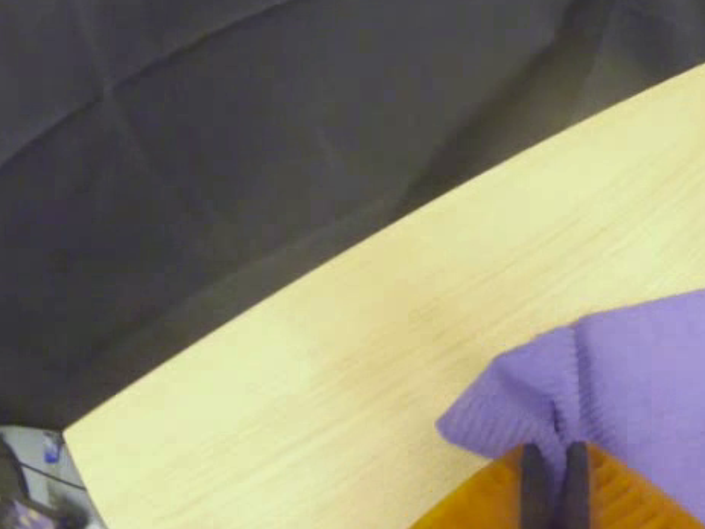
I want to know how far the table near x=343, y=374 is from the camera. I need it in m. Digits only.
0.196
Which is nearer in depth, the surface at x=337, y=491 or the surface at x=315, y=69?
surface at x=337, y=491
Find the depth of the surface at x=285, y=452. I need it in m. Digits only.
0.182
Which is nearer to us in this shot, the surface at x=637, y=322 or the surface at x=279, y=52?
surface at x=637, y=322
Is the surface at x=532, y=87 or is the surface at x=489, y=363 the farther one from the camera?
surface at x=532, y=87
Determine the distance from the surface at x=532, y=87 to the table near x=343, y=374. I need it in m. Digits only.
0.873
